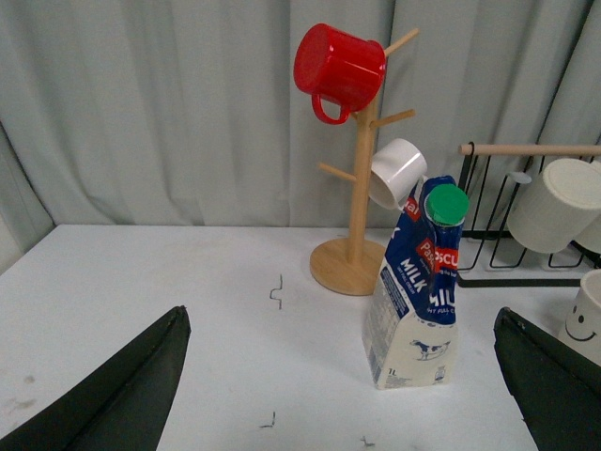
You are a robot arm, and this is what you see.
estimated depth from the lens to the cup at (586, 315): 37 cm.
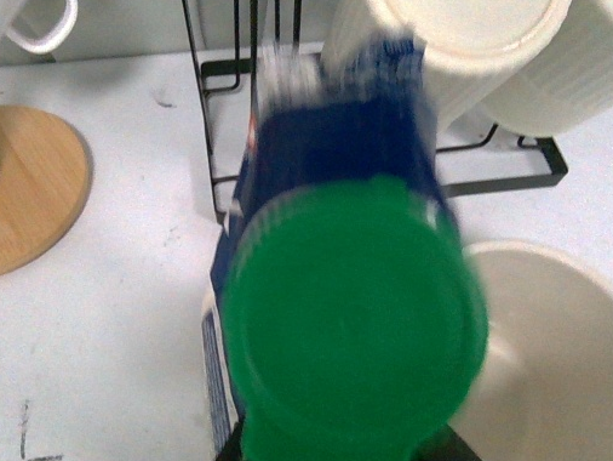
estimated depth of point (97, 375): 24 cm.
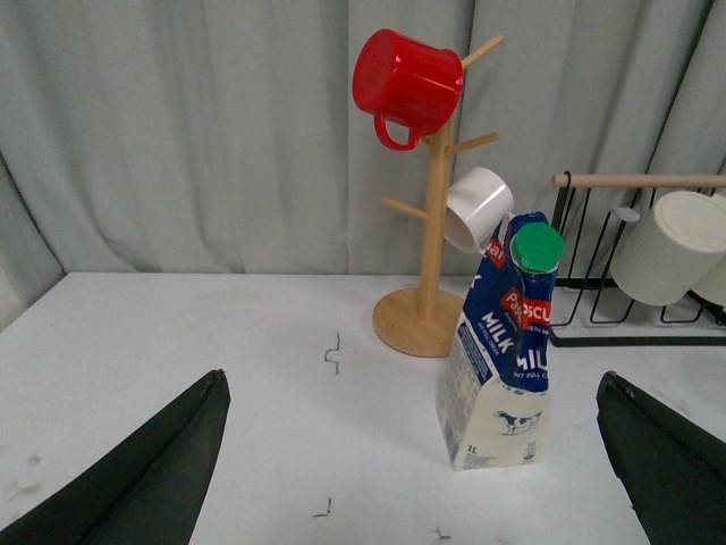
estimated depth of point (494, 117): 49 cm.
